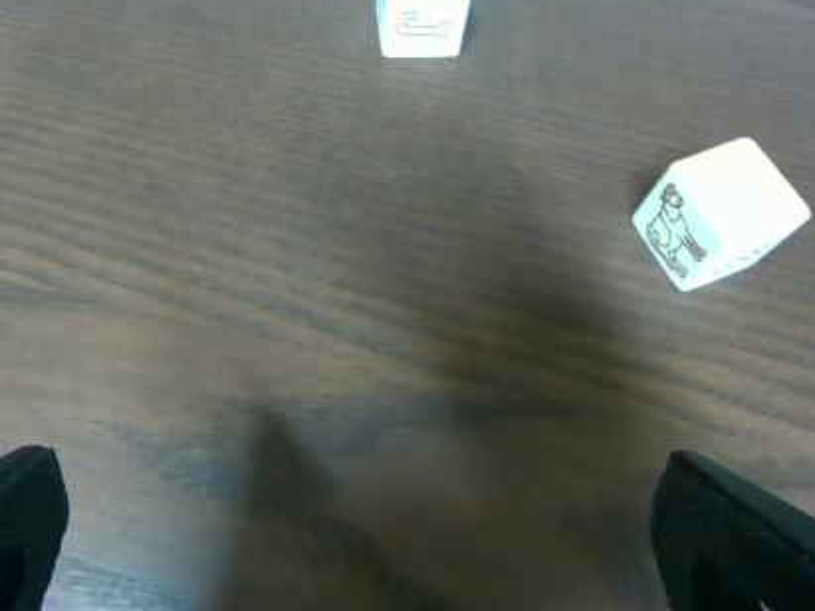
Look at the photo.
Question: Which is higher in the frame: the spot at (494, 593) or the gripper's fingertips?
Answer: the gripper's fingertips

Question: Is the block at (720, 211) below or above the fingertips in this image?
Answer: above

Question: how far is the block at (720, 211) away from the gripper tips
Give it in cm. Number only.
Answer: 13.9

